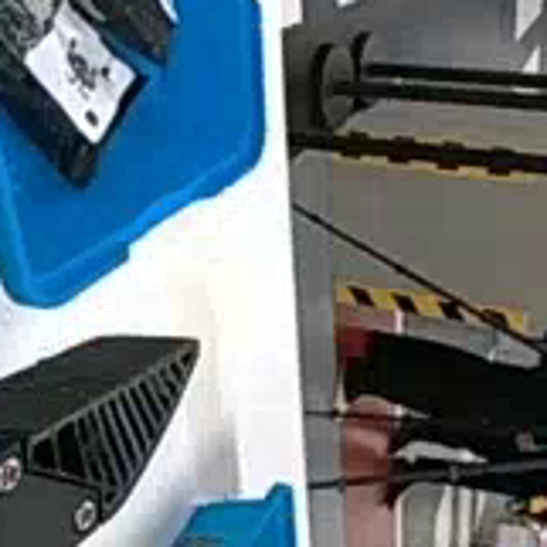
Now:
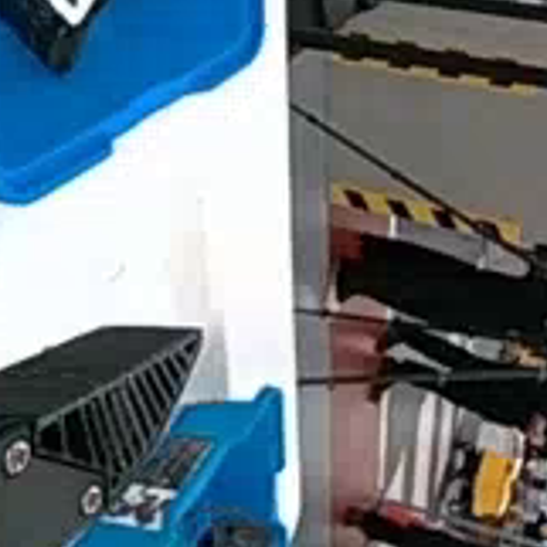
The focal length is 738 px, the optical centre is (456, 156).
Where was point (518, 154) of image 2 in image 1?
[519, 241]
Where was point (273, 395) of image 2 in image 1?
[284, 493]
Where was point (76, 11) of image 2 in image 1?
[96, 130]
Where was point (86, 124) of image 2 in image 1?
[105, 232]
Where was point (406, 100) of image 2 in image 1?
[408, 195]
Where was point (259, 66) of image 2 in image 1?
[262, 170]
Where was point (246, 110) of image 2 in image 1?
[250, 213]
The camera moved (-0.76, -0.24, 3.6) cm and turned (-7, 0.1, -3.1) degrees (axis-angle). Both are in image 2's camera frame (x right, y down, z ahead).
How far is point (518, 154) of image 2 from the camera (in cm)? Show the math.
In image 1: (519, 241)
Lens distortion: small
Corrected for the turn = (519, 241) rotated by (7, -0.1, 3.1) degrees = (515, 154)
Disparity in x = 515 - 518 = -3 px, too small to triangulate
Depth ~ 274.5 cm
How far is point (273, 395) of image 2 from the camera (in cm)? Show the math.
In image 1: (284, 493)
Lens distortion: small
Corrected for the turn = (284, 493) rotated by (7, -0.1, 3.1) degrees = (276, 380)
Disparity in y = 380 - 395 = -15 px
Pixels from centre = 380 - 156 = 224 px
Depth = (focal length * move down - pixels from centre * move ahead) / disparity = (738 * (-0.24) - 224 * 3.6) / (-15) = (-177.12 - 806.4) / (-15) = -983.52 / (-15) = 65.6 cm
